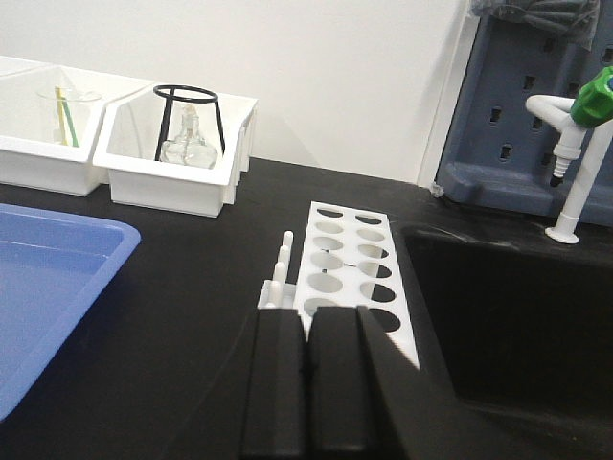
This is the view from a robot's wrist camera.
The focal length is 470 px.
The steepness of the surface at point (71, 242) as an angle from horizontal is 71°.
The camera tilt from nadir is 64°.
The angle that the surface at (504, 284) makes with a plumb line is 1°.
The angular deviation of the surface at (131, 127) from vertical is 4°.
